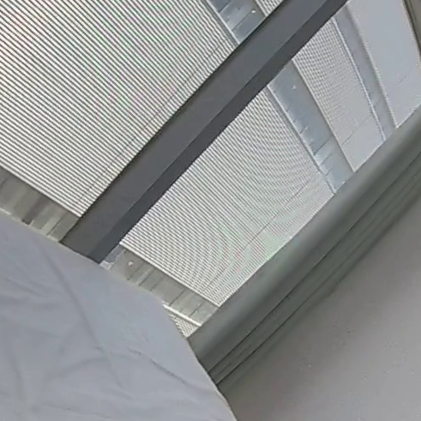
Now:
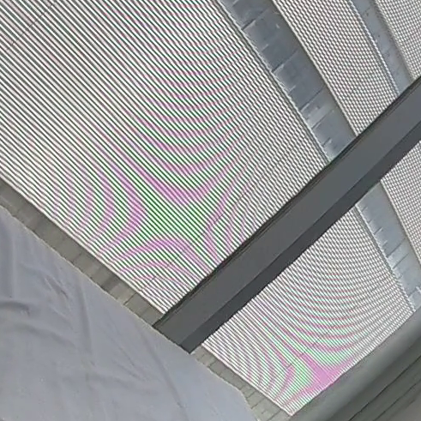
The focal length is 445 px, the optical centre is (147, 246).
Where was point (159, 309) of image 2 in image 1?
[74, 211]
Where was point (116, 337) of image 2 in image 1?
[10, 255]
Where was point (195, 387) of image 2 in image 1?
[102, 296]
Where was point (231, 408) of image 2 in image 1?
[145, 312]
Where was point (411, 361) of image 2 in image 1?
[328, 252]
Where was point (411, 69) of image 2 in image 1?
out of view
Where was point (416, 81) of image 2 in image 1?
out of view
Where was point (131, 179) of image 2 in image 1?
[17, 89]
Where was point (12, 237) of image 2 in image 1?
out of view
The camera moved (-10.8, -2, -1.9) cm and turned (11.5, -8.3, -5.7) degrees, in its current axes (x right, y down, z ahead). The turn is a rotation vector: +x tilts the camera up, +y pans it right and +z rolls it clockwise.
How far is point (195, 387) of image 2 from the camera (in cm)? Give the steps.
In image 1: (102, 296)
Lens distortion: too large to triangulate
Depth by eye ≈ 123.6 cm
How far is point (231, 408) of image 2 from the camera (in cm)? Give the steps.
In image 1: (145, 312)
Lens distortion: too large to triangulate
Depth by eye ≈ 137.8 cm
